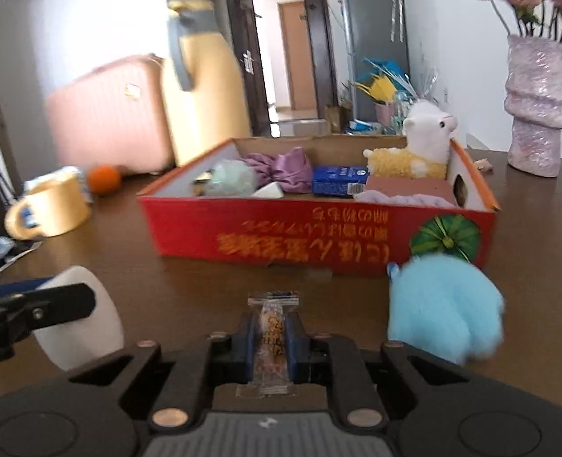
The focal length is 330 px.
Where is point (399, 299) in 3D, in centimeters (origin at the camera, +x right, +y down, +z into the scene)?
(7.9, 4.6, 20.7)

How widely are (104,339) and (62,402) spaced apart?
137 millimetres

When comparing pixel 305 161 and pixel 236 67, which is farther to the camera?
pixel 236 67

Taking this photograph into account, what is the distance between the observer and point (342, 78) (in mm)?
4181

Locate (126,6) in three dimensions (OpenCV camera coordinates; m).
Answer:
(-1.368, -2.037, 2.267)

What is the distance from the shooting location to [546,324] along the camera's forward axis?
0.627ft

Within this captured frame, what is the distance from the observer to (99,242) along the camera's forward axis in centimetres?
39.9

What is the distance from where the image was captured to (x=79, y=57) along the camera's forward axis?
2.55 m

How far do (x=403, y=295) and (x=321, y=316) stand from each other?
2.61 inches

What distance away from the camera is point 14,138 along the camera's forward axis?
3110 millimetres

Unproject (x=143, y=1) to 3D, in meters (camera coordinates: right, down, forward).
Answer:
(-1.179, -2.019, 2.239)

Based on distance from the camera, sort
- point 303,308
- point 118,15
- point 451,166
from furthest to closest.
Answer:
point 118,15 > point 451,166 > point 303,308

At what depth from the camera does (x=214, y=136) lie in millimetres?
516

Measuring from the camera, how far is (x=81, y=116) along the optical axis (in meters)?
0.57

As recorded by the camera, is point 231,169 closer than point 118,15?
Yes

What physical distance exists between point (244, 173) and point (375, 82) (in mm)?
2516

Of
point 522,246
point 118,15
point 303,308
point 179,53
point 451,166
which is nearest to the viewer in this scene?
point 303,308

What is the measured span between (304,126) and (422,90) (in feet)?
7.55

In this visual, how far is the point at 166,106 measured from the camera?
0.52m

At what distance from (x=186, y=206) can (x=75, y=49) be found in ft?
11.36

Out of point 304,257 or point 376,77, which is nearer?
point 304,257

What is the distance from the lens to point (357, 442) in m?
0.05

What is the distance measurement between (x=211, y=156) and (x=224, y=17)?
398.3cm
